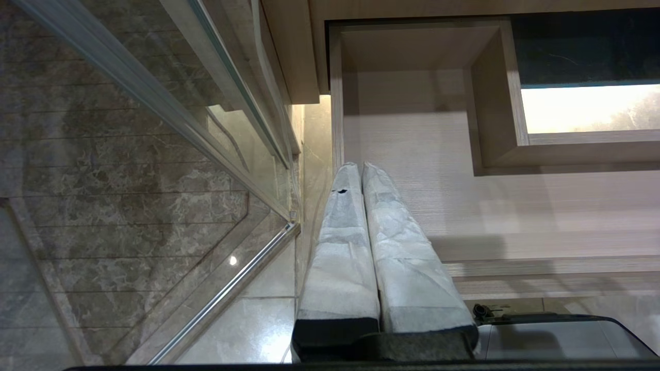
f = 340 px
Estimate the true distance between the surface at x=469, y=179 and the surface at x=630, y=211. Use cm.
About 26.7 cm
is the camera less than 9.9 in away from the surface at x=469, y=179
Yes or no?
No
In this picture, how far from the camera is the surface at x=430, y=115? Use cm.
About 60.0 cm
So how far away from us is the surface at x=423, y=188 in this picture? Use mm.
About 573 mm
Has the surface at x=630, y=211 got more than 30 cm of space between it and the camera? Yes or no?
Yes
